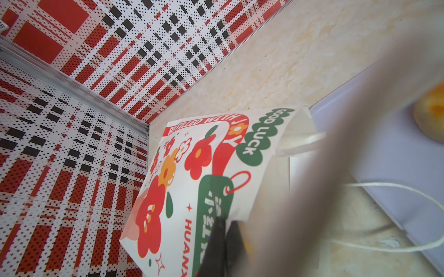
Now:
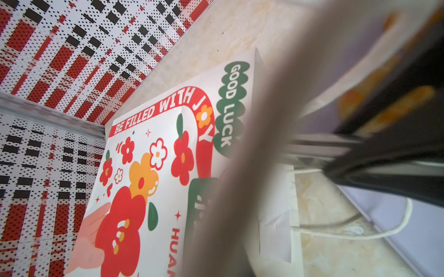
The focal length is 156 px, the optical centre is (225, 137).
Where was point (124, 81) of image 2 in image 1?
[172, 88]
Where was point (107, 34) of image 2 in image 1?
[168, 49]
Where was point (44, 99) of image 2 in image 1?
[110, 96]
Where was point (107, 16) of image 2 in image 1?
[171, 36]
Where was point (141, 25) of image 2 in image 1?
[195, 44]
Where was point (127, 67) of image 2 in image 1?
[176, 77]
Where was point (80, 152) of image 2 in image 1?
[127, 142]
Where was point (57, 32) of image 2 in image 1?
[133, 45]
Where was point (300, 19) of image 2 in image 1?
[342, 49]
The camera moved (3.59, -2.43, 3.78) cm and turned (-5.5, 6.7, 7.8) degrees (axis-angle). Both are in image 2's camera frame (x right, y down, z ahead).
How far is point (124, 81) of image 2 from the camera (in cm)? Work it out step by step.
Same point in image 1: (172, 88)
Lens distortion: small
Without the rotation = (172, 88) rotated by (5.5, -6.7, -7.8) degrees = (141, 78)
Parallax in x = 141 - 124 = 17 px
Pixels from centre = 141 - 225 = -84 px
Depth = (focal length * move right - pixels from centre * move ahead) / parallax = (156 * 3.59 - (-84) * 3.78) / 17 = (560.04 - (-317.52)) / 17 = 877.56 / 17 = 51.6 cm
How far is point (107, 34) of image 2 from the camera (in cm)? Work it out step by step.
Same point in image 1: (168, 49)
Lens distortion: small, but non-square pixels can throw off triangulation
Estimated depth: about 42.6 cm
